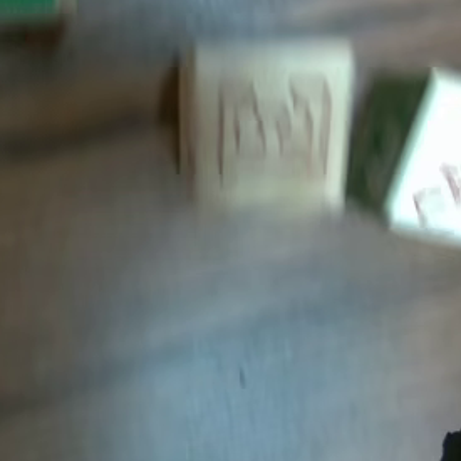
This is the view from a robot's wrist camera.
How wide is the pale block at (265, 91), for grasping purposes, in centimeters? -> approx. 3.2 centimeters
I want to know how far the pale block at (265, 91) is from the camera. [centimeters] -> approx. 10.2 centimeters
